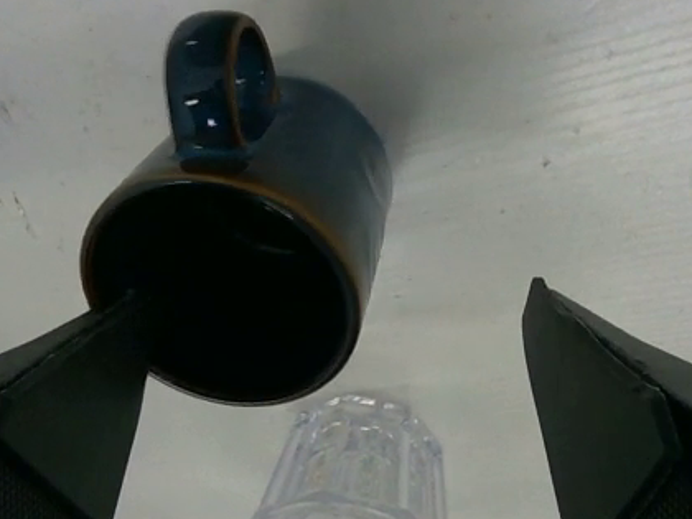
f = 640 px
Work out how far the surface at [473, 76] is from the camera's viewpoint. [meters]
Answer: 0.184 m
Please report the distance between the lens and the surface at [210, 455]. [meters]
Answer: 0.299 m
Range to the surface at [274, 440] in meters?
Answer: 0.287 m
